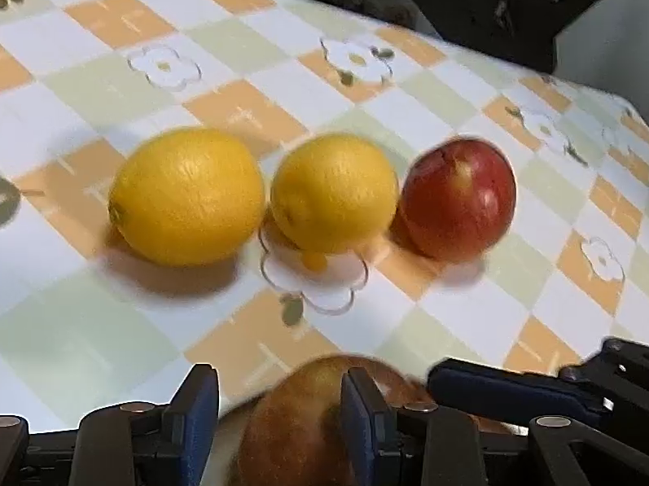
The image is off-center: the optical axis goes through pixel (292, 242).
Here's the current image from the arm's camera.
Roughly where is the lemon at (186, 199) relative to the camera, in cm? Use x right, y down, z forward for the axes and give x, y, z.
-3.3, -1.4, 22.6
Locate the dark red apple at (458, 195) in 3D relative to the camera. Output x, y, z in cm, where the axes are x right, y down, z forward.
8.9, -2.0, 28.9
